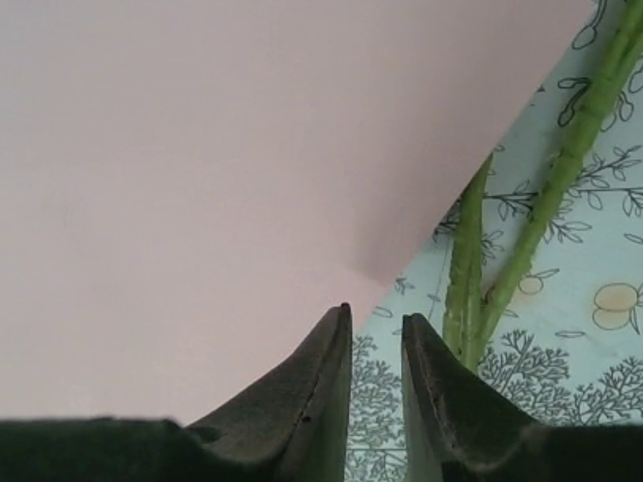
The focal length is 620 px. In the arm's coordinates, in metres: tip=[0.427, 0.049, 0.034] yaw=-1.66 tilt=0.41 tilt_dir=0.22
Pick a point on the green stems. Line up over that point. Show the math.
Green stems: pixel (609, 89)
Where the gripper would land: (384, 286)
Offset right in the image ≈ 0.048 m
Offset up in the image ≈ 0.054 m
Image right, in the arm's axes = (cos(yaw), sin(yaw)) = (cos(-1.66), sin(-1.66)) = (-0.089, -0.996)
Image up, in the arm's axes = (-sin(yaw), cos(yaw)) = (0.996, -0.089)
Move = offset right × image right + offset up × image up = 0.048 × (-0.089, -0.996) + 0.054 × (0.996, -0.089) = (0.050, -0.053) m
Goal = tip + move = (0.427, 0.049) + (0.050, -0.053) = (0.477, -0.004) m
Length of the move = √(0.050² + (-0.053)²) = 0.073 m
Lined up before moving (within 0.02 m)? 0.073 ≥ 0.02, so no
